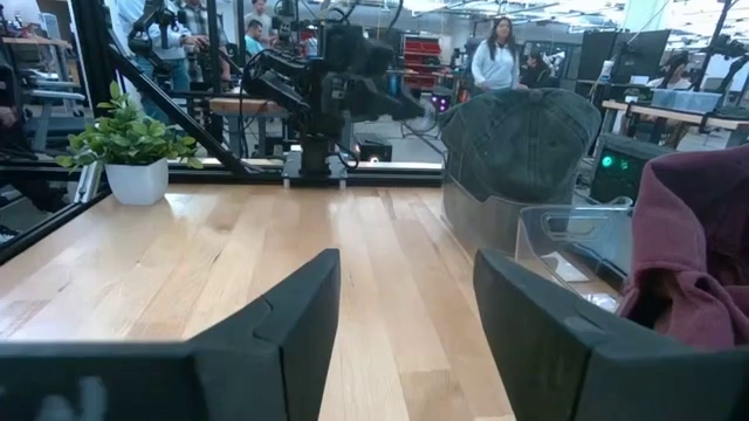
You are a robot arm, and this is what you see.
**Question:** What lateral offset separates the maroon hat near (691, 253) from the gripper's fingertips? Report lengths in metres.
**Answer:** Right 0.167 meters.

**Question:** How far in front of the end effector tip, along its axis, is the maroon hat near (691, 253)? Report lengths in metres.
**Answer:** 0.093 meters.

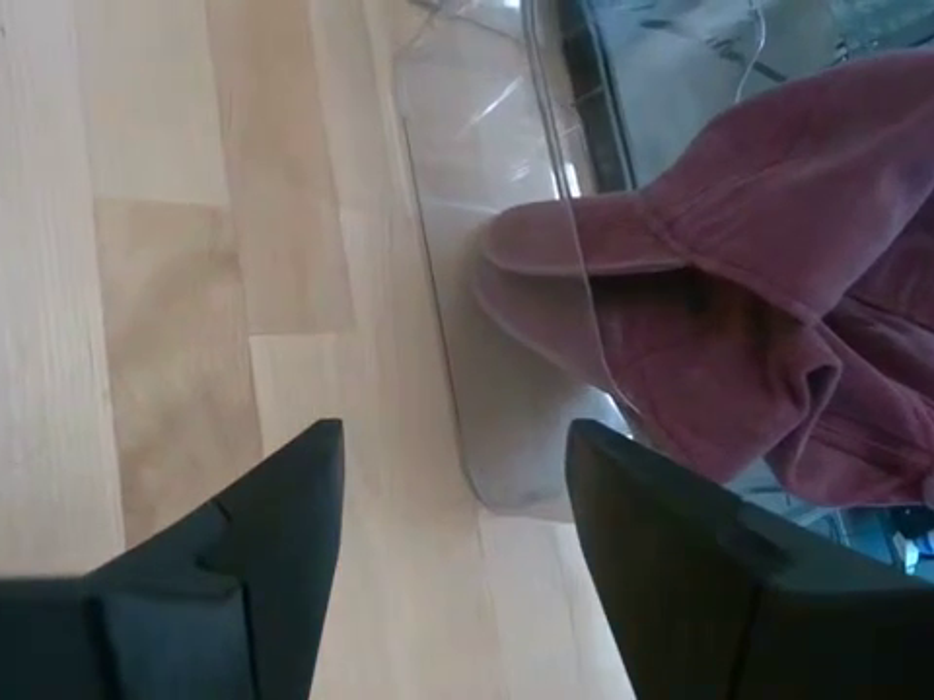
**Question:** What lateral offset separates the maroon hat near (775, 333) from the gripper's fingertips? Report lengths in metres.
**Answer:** Right 0.089 meters.

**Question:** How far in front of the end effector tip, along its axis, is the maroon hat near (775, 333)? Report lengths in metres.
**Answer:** 0.062 meters.

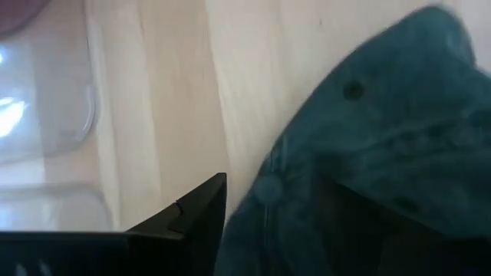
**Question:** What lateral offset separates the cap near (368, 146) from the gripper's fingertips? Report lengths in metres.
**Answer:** Right 0.048 meters.

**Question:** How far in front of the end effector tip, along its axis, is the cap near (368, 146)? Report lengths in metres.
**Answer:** 0.015 meters.

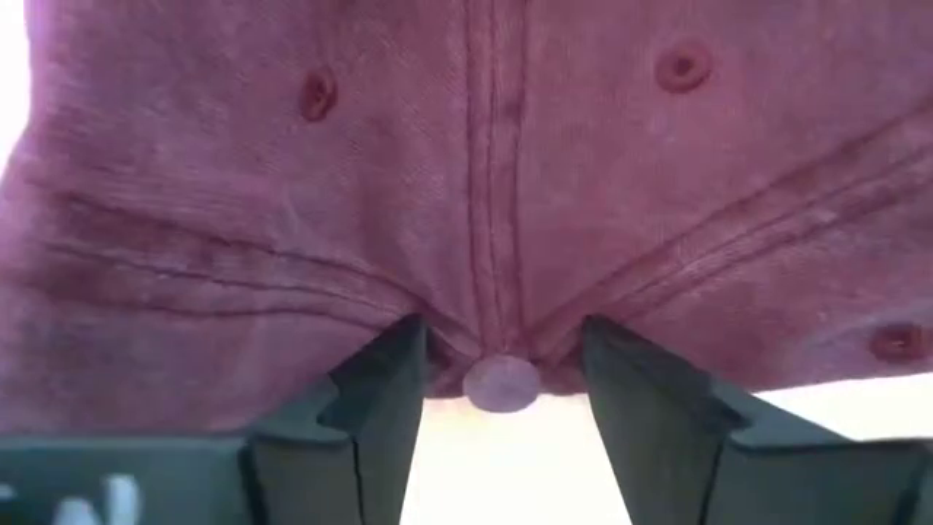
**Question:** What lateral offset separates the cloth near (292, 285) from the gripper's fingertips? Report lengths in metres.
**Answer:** Left 0.050 meters.

